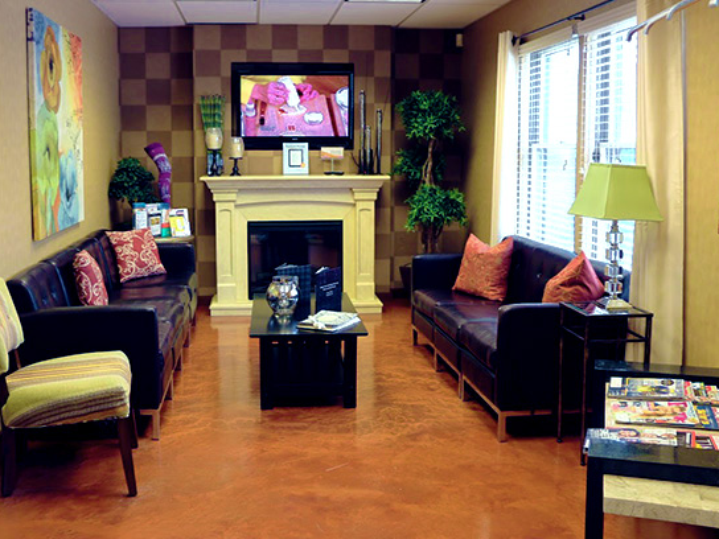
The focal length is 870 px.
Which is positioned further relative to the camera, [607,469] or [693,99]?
[693,99]

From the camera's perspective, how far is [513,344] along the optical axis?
4.49 meters

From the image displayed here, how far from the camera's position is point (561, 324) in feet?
14.6

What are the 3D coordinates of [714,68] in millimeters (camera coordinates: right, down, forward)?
(1607, -913, 3931)

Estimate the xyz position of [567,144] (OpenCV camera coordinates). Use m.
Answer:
(1.48, -0.89, 6.17)

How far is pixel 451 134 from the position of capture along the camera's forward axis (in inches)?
314

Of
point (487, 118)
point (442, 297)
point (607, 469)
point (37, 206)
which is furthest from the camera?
point (487, 118)

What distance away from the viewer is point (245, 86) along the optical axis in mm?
8120

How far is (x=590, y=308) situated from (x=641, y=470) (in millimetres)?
1664

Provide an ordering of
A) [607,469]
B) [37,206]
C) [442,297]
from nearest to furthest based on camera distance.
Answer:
[607,469] < [37,206] < [442,297]

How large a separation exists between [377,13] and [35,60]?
3.36m

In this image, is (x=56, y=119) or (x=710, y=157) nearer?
(x=710, y=157)

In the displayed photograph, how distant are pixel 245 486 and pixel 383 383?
1.87 meters

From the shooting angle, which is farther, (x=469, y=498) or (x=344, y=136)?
(x=344, y=136)

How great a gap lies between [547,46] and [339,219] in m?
2.64

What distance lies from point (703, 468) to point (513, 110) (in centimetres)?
469

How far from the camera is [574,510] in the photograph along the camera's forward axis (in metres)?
3.66

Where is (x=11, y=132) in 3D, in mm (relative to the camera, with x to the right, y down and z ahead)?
(-1878, -738, 4663)

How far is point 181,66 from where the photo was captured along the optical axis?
327 inches

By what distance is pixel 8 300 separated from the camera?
4.08 meters

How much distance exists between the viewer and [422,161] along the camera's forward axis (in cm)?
828

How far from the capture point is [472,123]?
822cm

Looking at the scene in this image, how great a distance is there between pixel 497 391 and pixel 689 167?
1.47 meters
